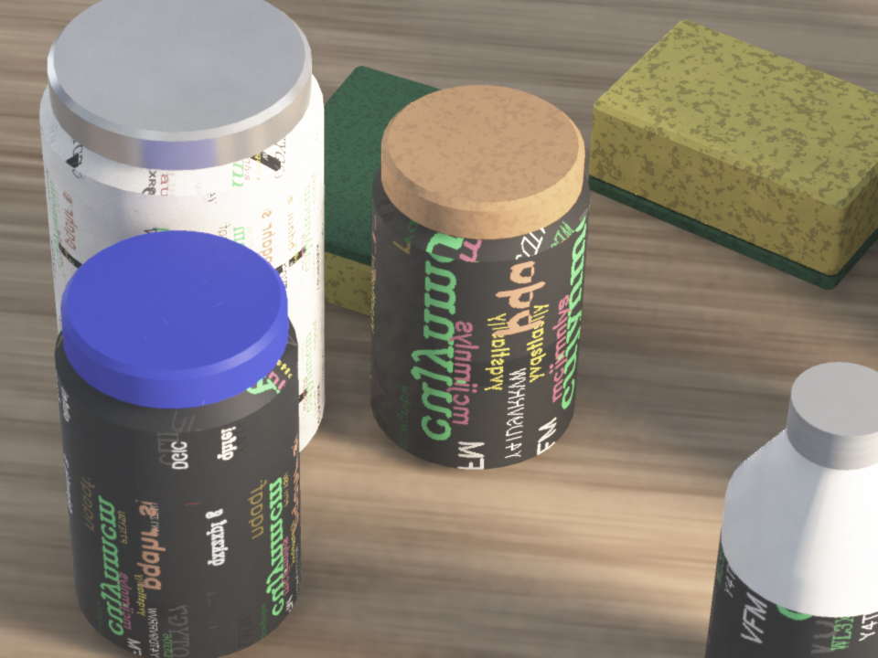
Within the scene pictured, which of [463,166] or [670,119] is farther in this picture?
[670,119]

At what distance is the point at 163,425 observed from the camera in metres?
0.83

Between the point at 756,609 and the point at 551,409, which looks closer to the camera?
the point at 756,609

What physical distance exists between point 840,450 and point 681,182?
28.0cm

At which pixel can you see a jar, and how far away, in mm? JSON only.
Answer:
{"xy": [477, 276], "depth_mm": 905}

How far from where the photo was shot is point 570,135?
0.92m

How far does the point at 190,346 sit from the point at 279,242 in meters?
0.08

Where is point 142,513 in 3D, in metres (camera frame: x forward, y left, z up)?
(0.853, 0.088, -0.054)

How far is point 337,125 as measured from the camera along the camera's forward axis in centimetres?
106.0

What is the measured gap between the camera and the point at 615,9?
3.843 feet

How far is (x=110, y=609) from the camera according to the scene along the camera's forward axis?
0.89m

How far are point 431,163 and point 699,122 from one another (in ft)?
0.57

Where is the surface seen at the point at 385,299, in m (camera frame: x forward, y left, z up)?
(0.934, 0.017, 0.010)

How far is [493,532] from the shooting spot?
0.95 metres

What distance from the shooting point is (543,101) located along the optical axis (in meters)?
0.93

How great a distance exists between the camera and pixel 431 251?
2.965ft

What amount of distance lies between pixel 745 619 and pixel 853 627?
32mm

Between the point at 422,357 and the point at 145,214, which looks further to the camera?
the point at 422,357
